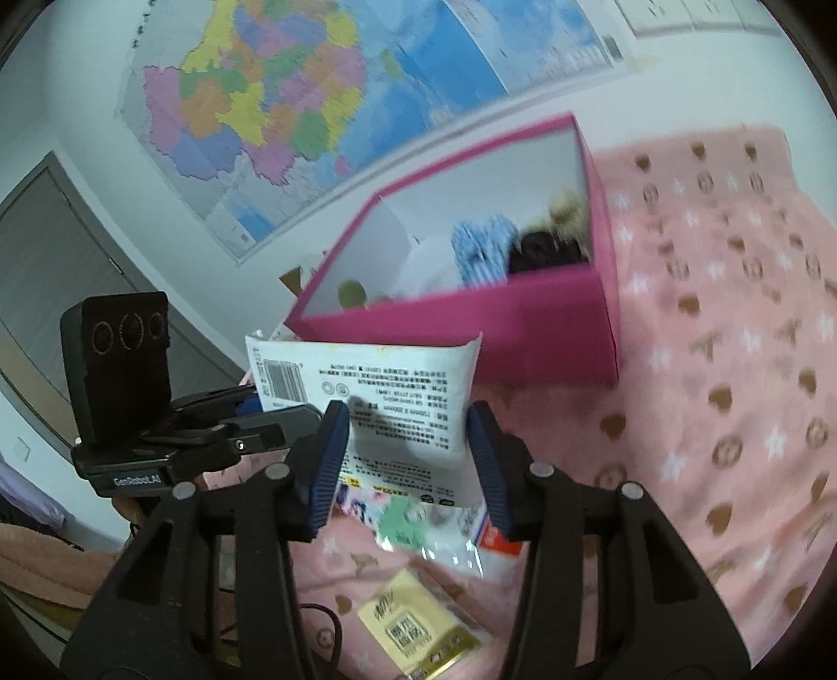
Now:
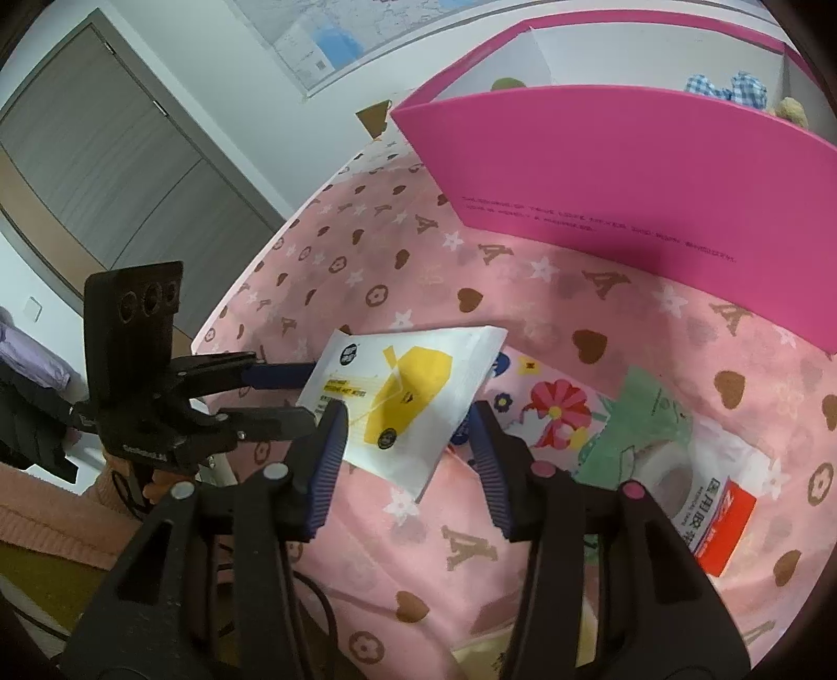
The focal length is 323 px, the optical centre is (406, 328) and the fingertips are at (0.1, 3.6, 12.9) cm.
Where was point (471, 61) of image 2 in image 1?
[336, 252]
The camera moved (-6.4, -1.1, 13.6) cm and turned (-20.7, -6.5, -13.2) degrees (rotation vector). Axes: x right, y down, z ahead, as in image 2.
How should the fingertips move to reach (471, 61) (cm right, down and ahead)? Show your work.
In image 1: (336, 252)
Lens distortion: too large to triangulate
Estimated depth: about 18.8 cm
Right of the camera: about 5.2 cm
Down from the camera: about -21.3 cm
Offset = (right, down, depth) - fingertips = (5.2, -21.3, 18.8) - (0.1, 3.6, 12.9) = (5.1, -24.9, 5.9) cm
Would closing now pinch that exact spot? no
